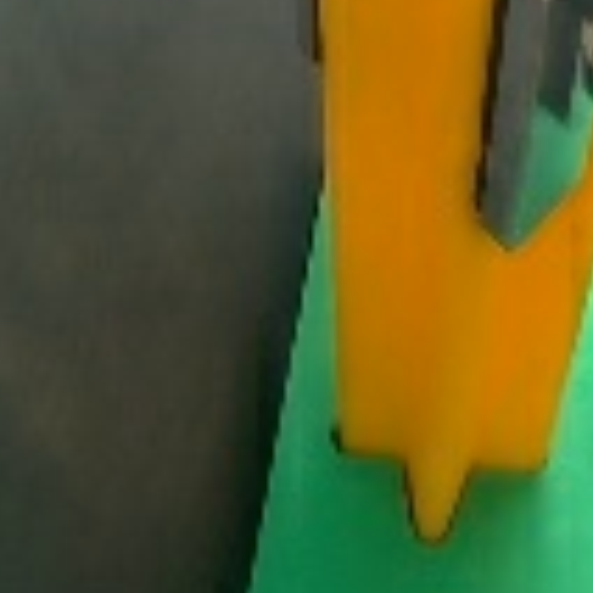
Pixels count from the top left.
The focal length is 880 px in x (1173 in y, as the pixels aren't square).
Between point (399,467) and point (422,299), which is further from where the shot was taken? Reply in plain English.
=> Given point (422,299) and point (399,467), the farther one from the lens is point (399,467).
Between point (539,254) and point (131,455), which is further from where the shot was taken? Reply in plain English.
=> Given point (131,455) and point (539,254), the farther one from the lens is point (131,455).
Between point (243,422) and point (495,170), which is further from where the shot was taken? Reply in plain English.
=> Given point (495,170) and point (243,422), the farther one from the lens is point (243,422).
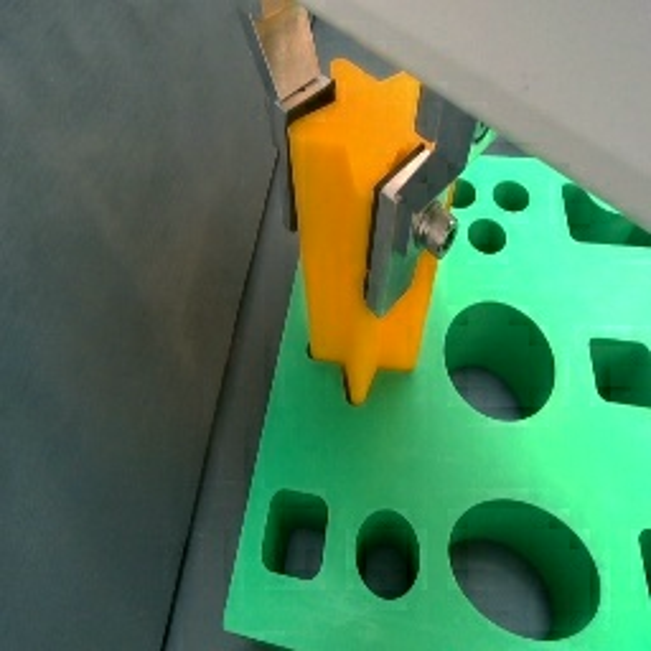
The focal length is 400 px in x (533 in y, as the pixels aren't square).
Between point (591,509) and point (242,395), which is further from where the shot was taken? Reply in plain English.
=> Given point (242,395) and point (591,509), the farther one from the lens is point (242,395).
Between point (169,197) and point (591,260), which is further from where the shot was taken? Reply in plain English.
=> Given point (591,260) and point (169,197), the farther one from the lens is point (169,197).
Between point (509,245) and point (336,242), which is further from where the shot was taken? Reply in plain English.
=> Given point (336,242) and point (509,245), the farther one from the lens is point (509,245).
